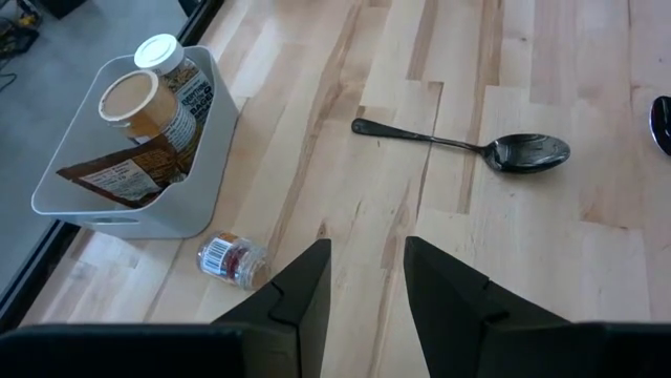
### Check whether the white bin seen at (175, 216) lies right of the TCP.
no

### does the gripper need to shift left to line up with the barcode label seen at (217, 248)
yes

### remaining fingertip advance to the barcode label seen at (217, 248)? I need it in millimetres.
159 millimetres

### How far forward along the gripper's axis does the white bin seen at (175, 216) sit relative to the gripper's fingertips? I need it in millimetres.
183 millimetres

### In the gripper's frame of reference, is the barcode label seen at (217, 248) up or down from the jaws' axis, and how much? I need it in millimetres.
89 millimetres down

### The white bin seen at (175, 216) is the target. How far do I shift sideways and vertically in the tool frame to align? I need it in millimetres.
158 millimetres left, 70 millimetres down

